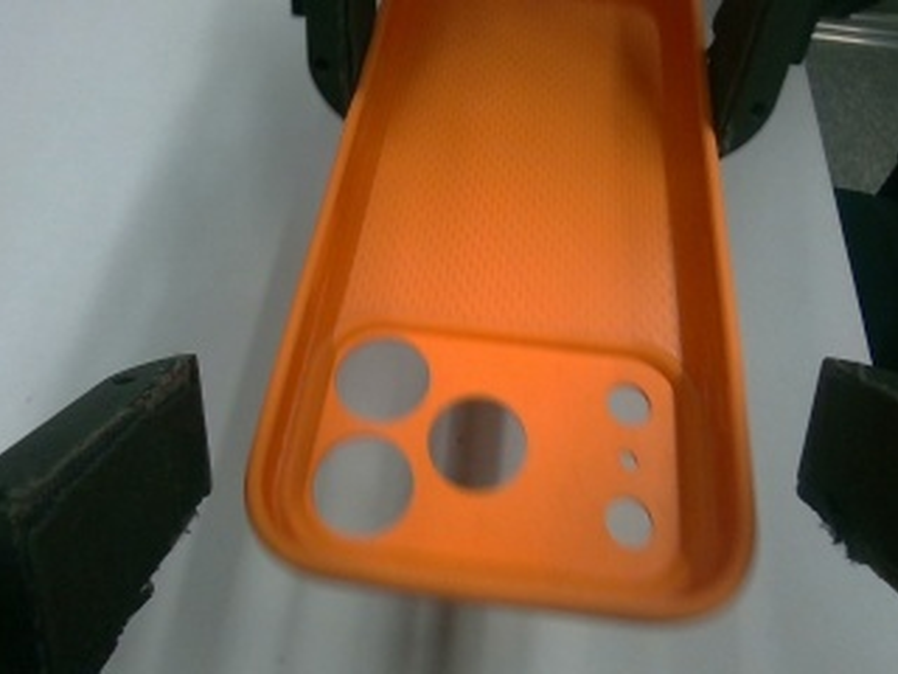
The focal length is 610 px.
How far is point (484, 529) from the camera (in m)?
0.098
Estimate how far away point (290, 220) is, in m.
0.210
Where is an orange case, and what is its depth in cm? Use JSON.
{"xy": [517, 251], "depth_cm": 12.5}
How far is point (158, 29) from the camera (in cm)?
24.4
